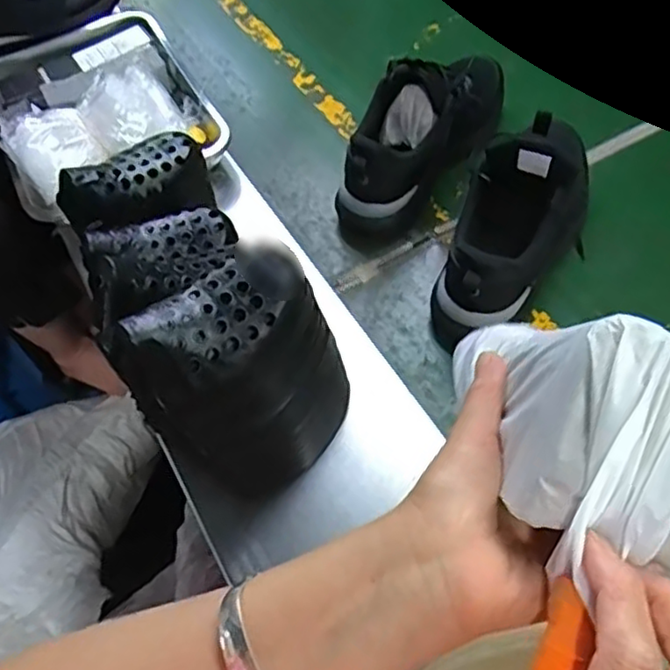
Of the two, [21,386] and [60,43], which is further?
[21,386]

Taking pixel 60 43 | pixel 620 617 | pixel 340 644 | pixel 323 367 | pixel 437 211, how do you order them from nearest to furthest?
pixel 620 617, pixel 340 644, pixel 323 367, pixel 437 211, pixel 60 43

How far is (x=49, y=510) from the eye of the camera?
88.8 cm

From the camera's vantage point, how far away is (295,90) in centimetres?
92.9

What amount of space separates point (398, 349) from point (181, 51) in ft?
1.99

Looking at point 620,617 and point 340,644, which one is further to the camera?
point 340,644

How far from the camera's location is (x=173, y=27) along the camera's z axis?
101.8cm

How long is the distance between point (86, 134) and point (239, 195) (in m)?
0.19

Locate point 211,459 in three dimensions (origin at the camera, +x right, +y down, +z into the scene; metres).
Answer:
(-0.099, 0.100, 0.517)

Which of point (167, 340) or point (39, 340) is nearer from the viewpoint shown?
point (167, 340)

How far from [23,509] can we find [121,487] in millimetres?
140

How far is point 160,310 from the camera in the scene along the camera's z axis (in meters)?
0.45

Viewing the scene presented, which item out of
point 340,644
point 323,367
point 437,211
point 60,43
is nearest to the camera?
point 340,644

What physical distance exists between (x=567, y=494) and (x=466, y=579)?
0.161ft

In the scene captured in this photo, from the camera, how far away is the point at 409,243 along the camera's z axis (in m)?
0.77

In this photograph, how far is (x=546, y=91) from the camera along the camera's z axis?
3.020 ft

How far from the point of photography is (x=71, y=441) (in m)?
1.03

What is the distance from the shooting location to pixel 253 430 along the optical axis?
52.2cm

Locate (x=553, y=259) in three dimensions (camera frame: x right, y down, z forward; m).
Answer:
(0.238, -0.082, 0.697)

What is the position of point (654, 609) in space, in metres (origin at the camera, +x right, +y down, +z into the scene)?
(0.107, 0.092, 0.216)

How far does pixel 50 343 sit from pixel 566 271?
737 millimetres

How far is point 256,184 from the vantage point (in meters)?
0.82

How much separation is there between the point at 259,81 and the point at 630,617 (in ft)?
2.95
